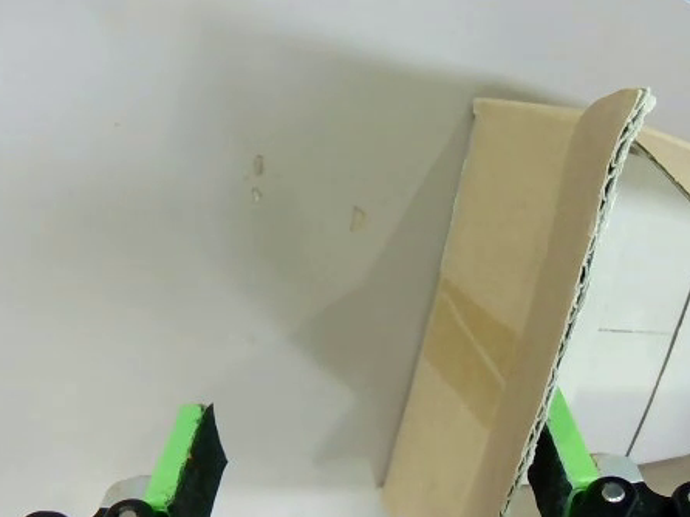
The surface at 534,276 sits 218 mm from the camera.
The surface at 158,242 sits 268 mm from the camera.
The surface at 44,362 sits 268 mm from the camera.
The surface at 392,301 sits 313 mm from the camera.
The surface at 641,339 sits 375 mm from the camera.
The surface at 141,163 sits 255 mm from the camera.
In camera coordinates, the surface at 356,181 has a depth of 287 mm.
Measured in 3D, the distance from the surface at 392,301 to the surface at 356,181 is 72 mm.
